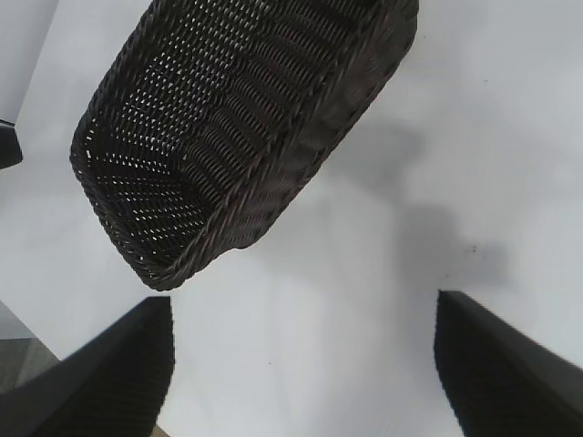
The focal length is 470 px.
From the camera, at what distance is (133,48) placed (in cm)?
36.7

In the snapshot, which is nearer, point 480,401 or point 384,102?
point 480,401

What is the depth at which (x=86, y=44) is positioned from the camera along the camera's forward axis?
0.614 metres

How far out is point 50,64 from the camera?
656 mm

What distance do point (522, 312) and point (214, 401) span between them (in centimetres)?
25.1

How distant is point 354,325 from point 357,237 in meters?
0.062

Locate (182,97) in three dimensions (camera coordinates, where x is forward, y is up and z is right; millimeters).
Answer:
(415, 99, -98)

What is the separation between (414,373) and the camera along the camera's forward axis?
29.9 centimetres

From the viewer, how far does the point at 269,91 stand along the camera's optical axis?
398 mm

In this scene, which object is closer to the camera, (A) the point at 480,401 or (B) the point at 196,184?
(A) the point at 480,401

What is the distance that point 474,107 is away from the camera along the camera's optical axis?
0.306m

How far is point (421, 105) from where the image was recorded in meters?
0.326

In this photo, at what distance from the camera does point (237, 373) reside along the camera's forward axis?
383 millimetres

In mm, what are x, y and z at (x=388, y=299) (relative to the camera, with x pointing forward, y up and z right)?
(316, -61, 64)

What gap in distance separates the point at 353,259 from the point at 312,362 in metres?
0.082

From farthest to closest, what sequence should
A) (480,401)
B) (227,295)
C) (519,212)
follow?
(227,295)
(519,212)
(480,401)

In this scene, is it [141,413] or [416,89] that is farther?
[416,89]

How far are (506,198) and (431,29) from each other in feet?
0.430

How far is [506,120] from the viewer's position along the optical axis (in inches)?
11.55

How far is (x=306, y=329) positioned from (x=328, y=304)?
2.6 cm

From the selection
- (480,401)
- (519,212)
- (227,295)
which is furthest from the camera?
(227,295)

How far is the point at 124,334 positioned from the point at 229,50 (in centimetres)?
35.3

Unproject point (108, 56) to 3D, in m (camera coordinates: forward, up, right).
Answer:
(0.581, 0.188, -0.228)
